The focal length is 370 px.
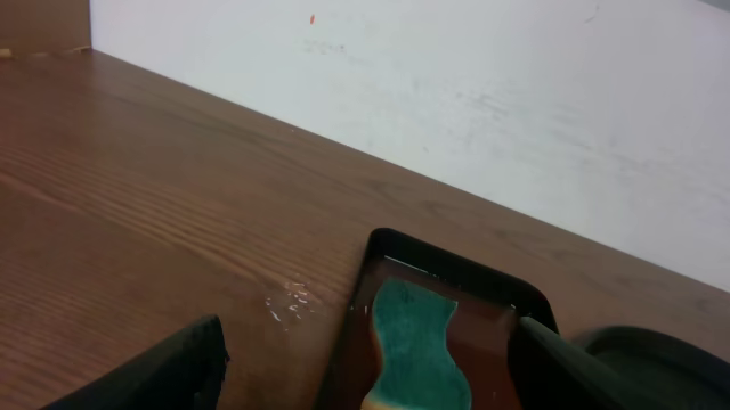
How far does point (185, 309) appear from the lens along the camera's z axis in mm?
274

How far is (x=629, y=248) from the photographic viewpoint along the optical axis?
2.049ft

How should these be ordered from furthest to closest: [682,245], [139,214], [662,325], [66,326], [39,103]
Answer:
[682,245] > [662,325] > [39,103] > [139,214] > [66,326]

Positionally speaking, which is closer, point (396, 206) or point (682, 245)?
point (396, 206)

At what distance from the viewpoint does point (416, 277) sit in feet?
1.238

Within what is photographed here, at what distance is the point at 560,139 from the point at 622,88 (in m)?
0.100

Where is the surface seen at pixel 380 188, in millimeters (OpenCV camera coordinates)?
(17, -25, 531)

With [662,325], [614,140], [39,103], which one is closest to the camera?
[39,103]

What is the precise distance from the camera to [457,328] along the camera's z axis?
0.339 m

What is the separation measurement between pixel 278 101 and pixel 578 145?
469mm

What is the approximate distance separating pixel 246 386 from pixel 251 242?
0.145m

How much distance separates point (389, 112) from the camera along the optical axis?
0.576 meters

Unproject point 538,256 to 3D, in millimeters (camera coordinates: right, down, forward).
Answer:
(238, 71, 517)

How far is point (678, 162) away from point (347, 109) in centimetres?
50.3

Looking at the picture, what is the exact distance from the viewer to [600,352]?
378 millimetres

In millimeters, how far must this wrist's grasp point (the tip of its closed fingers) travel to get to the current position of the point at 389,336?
194

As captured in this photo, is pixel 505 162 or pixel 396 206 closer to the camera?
pixel 396 206

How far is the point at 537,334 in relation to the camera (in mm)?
82

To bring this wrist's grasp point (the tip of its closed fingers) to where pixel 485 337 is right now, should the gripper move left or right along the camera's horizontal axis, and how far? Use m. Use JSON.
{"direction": "right", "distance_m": 0.109}

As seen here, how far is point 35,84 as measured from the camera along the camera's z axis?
46.1 centimetres

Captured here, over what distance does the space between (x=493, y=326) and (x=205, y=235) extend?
0.940 feet

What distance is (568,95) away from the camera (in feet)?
1.717

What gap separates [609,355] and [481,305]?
144 mm

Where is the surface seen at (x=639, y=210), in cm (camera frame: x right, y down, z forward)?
(43.5, 0.7, 59.0)

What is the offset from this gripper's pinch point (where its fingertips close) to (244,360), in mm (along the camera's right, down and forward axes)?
(-85, 74, 161)

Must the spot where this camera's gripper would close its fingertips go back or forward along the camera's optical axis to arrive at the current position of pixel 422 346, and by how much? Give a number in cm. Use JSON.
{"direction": "forward", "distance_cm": 18.3}

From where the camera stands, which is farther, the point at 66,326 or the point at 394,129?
the point at 394,129
